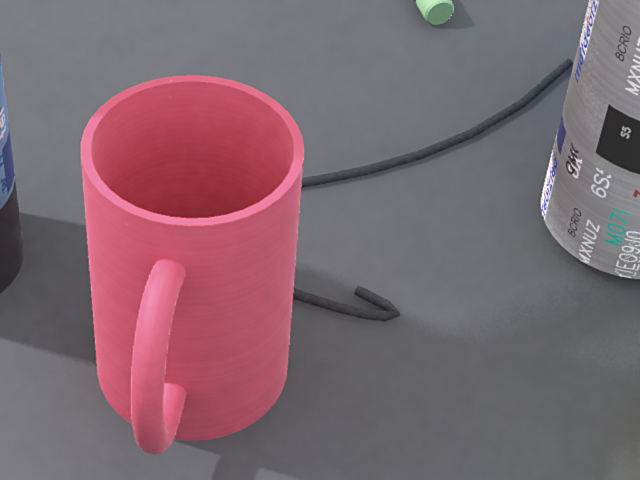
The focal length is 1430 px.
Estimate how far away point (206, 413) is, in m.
0.49
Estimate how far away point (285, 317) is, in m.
0.48
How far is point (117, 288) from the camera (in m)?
0.45
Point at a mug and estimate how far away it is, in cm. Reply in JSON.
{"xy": [192, 261], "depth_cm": 43.1}
